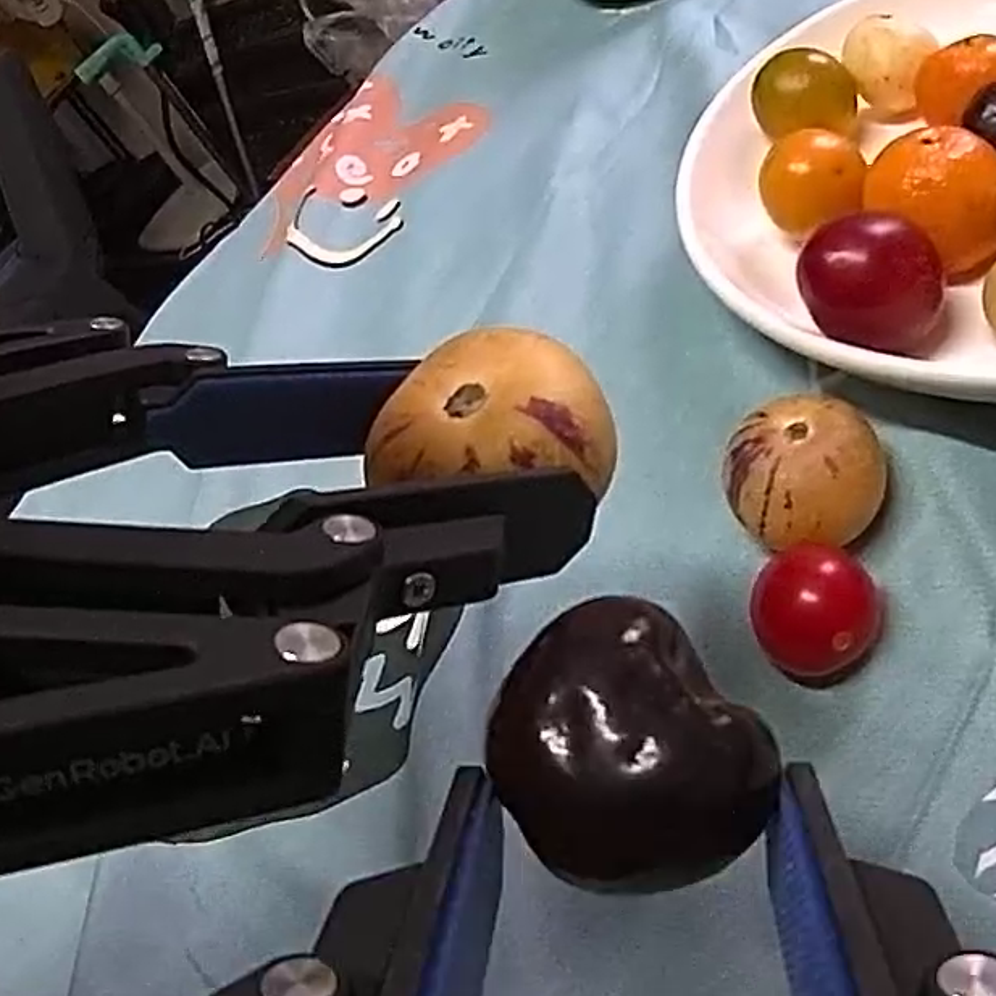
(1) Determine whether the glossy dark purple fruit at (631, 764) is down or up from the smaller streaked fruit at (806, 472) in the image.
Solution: down
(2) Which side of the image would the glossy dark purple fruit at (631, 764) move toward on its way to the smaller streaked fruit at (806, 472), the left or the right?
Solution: right
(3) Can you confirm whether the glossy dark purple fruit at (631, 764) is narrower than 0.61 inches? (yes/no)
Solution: no
